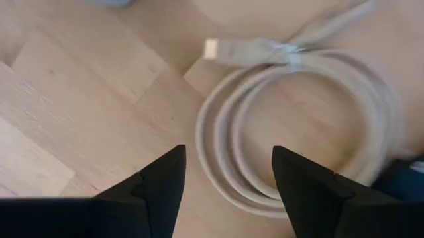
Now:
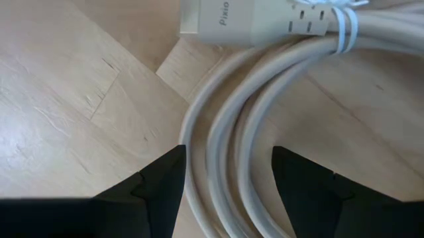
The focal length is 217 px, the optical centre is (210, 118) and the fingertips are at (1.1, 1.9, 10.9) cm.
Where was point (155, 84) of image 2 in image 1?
[182, 84]
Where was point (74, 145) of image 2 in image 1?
[121, 122]
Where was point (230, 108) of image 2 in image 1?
[230, 102]
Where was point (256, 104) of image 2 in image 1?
[244, 99]
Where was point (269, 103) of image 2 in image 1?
[251, 99]
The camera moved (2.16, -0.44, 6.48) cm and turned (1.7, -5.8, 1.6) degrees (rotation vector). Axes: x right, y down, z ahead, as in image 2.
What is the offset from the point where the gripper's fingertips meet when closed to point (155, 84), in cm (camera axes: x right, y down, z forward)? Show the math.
Same point in image 1: (182, 84)
Lens distortion: small
With the camera's turn undone = (182, 84) rotated by (-1.7, 5.8, -1.6) degrees = (203, 91)
Shift in x = 203 - 155 = 48 px
Pixels from centre = 203 - 210 = -7 px
Depth = (focal length * move right - pixels from centre * move ahead) / shift = (217 * 2.16 - (-7) * 6.48) / 48 = (468.72 - (-45.36)) / 48 = 514.08 / 48 = 10.7 cm
Right of the camera = (x - centre x) * depth / focal length = (155 - 210) * 10.7 / 217 = -2.7 cm
Down from the camera = (y - centre y) * depth / focal length = (84 - 118) * 10.7 / 217 = -1.7 cm
From the fingertips = (right, down, depth) - fingertips = (-2.7, -1.7, 10.7) - (1.1, 1.9, 10.9) = (-3.8, -3.6, -0.2) cm
Between the fingers? no
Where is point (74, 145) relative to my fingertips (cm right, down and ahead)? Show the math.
Same point in image 1: (121, 122)
Lens distortion: small
With the camera's turn undone = (121, 122) rotated by (-1.7, 5.8, -1.6) degrees = (146, 130)
Shift in x = 146 - 74 = 72 px
Pixels from centre = 146 - 210 = -64 px
Depth = (focal length * move right - pixels from centre * move ahead) / shift = (217 * 2.16 - (-64) * 6.48) / 72 = (468.72 - (-414.72)) / 72 = 883.44 / 72 = 12.3 cm
Right of the camera = (x - centre x) * depth / focal length = (74 - 210) * 12.3 / 217 = -7.7 cm
Down from the camera = (y - centre y) * depth / focal length = (145 - 118) * 12.3 / 217 = 1.5 cm
From the fingertips = (right, down, depth) - fingertips = (-7.7, 1.5, 12.3) - (1.1, 1.9, 10.9) = (-8.8, -0.4, 1.4) cm
Between the fingers? no
